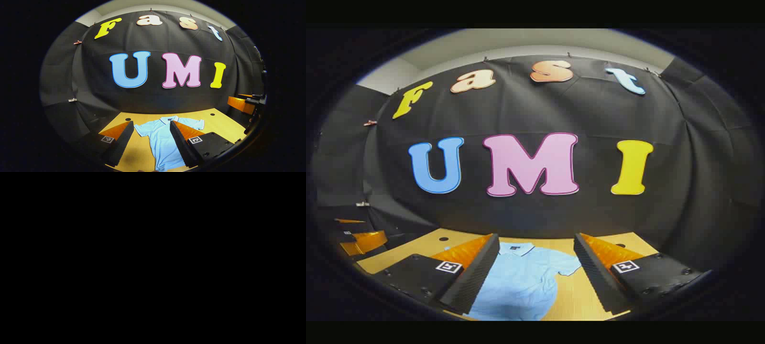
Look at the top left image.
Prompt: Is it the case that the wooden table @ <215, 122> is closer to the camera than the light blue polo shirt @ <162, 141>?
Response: No.

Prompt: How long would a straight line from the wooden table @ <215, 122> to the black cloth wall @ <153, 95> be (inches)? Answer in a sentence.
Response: Measured point to point, the wooden table @ <215, 122> and the black cloth wall @ <153, 95> are 24.9 inches apart.

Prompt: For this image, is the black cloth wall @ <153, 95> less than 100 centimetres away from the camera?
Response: Yes.

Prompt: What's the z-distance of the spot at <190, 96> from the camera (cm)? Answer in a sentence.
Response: The spot at <190, 96> appears at a camera distance of 63.7 centimetres.

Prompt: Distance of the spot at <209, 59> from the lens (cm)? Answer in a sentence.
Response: Relative to the camera, the spot at <209, 59> sits at a depth of 54.5 centimetres.

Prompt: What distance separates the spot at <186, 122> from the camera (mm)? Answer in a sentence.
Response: The z-distance from the camera to the spot at <186, 122> is 534 millimetres.

